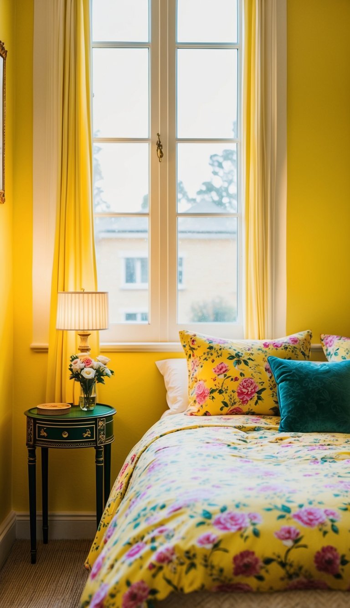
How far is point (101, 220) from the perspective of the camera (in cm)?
315

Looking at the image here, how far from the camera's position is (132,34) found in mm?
3139

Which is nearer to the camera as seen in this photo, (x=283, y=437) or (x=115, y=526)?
(x=115, y=526)

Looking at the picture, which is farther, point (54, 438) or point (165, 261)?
point (165, 261)

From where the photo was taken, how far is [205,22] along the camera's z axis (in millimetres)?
3164

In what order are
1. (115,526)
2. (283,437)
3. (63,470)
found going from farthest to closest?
(63,470), (283,437), (115,526)

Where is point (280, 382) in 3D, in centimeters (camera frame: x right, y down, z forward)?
(47, 35, 241)

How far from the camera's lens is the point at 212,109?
318cm

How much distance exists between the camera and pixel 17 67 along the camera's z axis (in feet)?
9.86

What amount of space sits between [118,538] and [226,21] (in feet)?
9.50

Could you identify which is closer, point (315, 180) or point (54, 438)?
point (54, 438)

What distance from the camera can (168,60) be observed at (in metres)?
3.12

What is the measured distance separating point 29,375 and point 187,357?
36.3 inches

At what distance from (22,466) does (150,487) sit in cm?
161

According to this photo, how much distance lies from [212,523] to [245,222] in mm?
2073

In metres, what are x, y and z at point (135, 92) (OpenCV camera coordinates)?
(-0.23, -1.22, 3.15)

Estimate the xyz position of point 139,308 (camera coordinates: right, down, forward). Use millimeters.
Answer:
(-207, 26, 3150)

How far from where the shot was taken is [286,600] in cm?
120

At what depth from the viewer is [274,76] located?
3.04 meters

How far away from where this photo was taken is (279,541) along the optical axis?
1.25 metres

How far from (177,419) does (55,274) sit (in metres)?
1.03

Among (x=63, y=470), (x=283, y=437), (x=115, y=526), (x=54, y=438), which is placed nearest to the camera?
(x=115, y=526)

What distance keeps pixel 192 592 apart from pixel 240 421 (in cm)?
118
